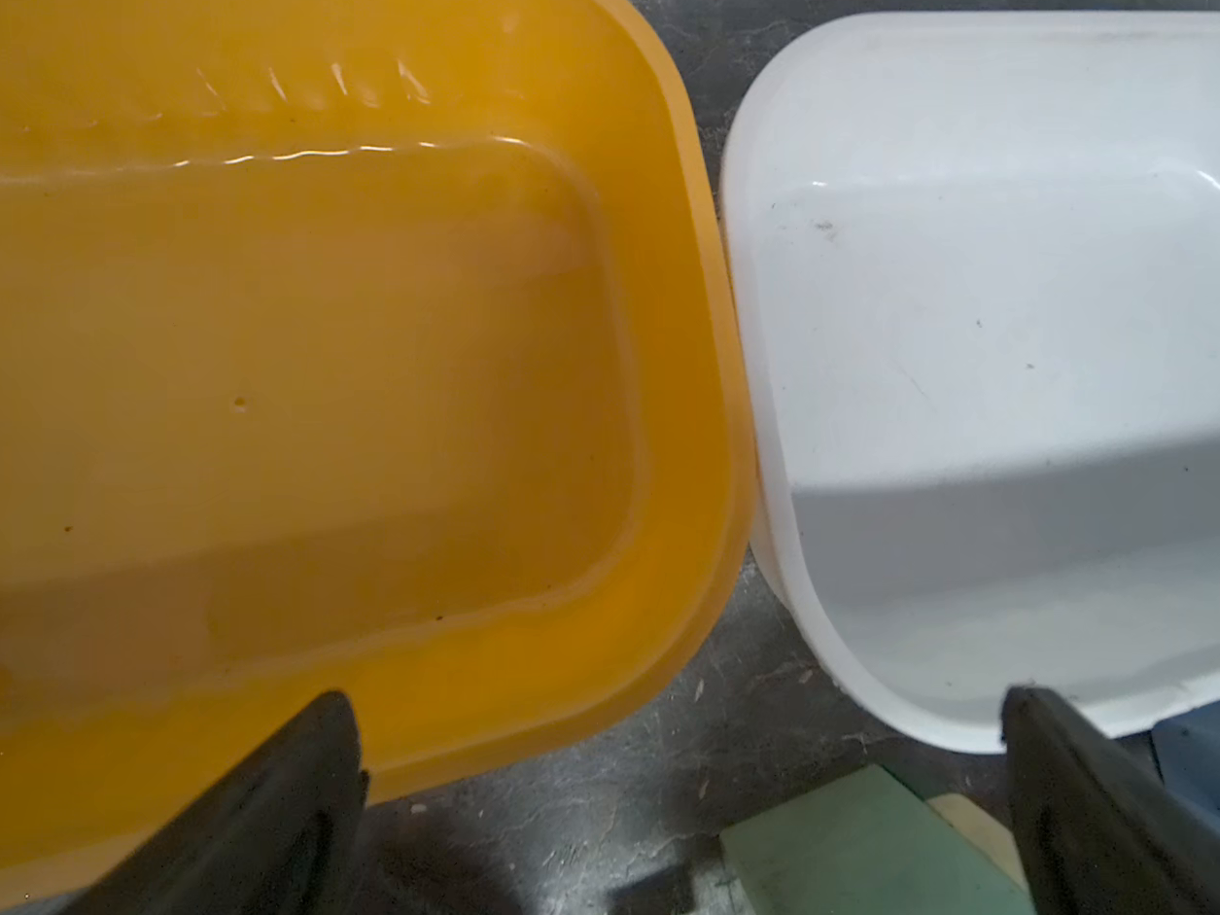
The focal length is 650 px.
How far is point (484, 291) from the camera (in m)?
0.20
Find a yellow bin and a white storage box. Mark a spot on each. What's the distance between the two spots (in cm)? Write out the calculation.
Yellow bin: at (240, 360), depth ≈ 17.9 cm
White storage box: at (1167, 433), depth ≈ 23.3 cm
Difference in the image plane ≈ 29.6 cm
Depth difference = 23.3 - 17.9 = 5.4 cm
Total distance = √(difference in the image plane² + depth difference²) = √(29.6² + 5.4²) = 30.1 cm
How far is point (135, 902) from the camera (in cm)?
6.3
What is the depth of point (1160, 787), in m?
0.07
